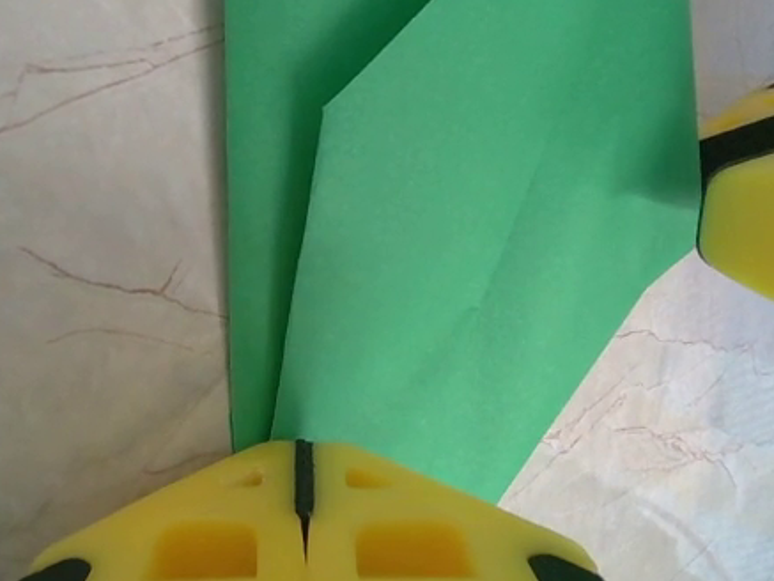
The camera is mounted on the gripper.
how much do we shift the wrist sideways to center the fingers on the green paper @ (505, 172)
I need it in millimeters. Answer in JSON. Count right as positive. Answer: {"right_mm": 31}
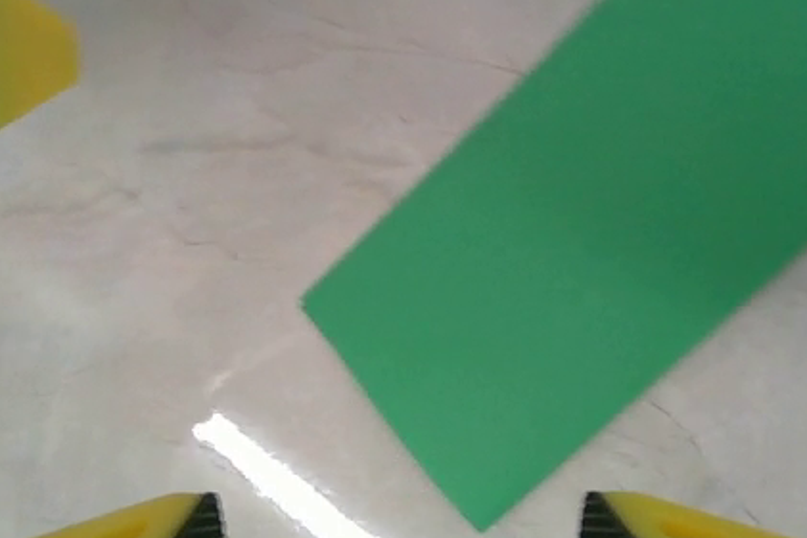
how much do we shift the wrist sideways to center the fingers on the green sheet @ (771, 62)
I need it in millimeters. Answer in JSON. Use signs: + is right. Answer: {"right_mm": 106}
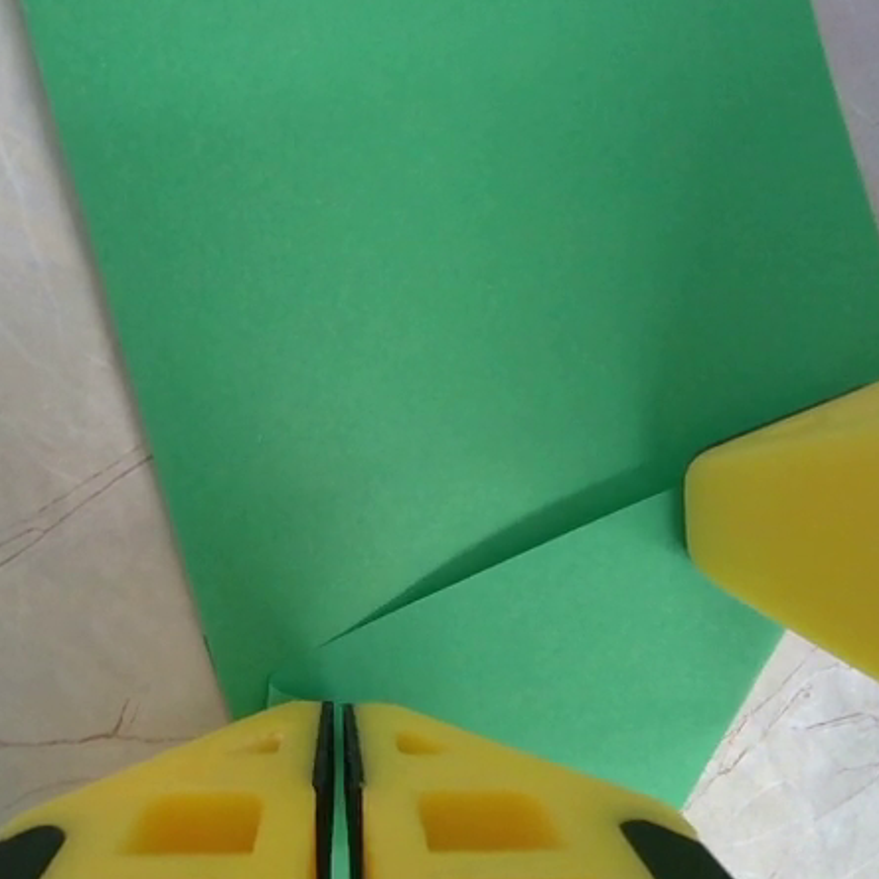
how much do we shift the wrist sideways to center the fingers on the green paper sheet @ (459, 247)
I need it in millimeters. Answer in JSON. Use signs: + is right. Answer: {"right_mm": 15}
